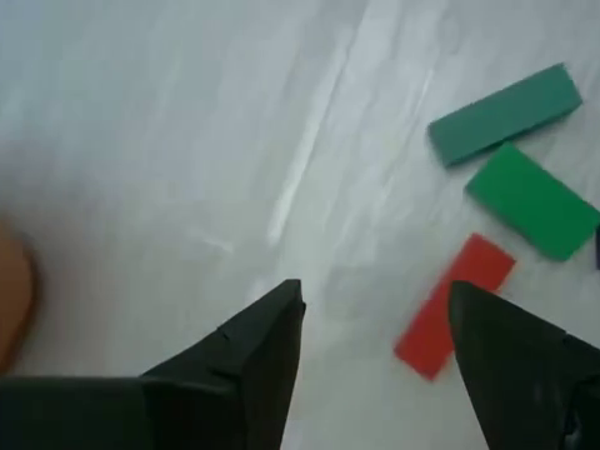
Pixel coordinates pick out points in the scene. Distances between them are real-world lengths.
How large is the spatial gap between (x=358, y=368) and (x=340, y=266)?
0.191 feet

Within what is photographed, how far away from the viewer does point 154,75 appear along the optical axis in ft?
0.88

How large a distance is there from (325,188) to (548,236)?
12.0cm

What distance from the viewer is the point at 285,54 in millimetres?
247

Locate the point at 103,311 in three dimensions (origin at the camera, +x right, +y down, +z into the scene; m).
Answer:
(-0.127, 0.056, 0.268)

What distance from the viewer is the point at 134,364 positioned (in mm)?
261

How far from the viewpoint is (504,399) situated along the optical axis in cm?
7.2

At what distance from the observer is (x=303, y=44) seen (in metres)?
0.24

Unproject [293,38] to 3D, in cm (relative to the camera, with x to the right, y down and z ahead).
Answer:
(-0.4, -11.3, 24.7)

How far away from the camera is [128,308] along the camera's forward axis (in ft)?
0.87

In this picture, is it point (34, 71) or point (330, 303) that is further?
point (34, 71)

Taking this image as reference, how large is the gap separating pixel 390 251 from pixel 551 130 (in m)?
0.11

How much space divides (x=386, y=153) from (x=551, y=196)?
8.8 cm

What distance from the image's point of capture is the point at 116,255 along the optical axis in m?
0.27

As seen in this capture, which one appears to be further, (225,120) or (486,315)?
(225,120)

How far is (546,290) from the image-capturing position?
0.20m

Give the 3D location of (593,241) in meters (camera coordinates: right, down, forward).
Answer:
(0.153, 0.009, 0.200)

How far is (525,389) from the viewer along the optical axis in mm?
64

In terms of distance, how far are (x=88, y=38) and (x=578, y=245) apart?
1.064 feet

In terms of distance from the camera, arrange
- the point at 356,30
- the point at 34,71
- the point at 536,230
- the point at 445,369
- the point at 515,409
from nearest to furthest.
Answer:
1. the point at 515,409
2. the point at 536,230
3. the point at 445,369
4. the point at 356,30
5. the point at 34,71

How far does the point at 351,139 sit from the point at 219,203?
8.9cm

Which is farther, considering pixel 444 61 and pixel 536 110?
pixel 444 61

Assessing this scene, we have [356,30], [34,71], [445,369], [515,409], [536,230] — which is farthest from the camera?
[34,71]
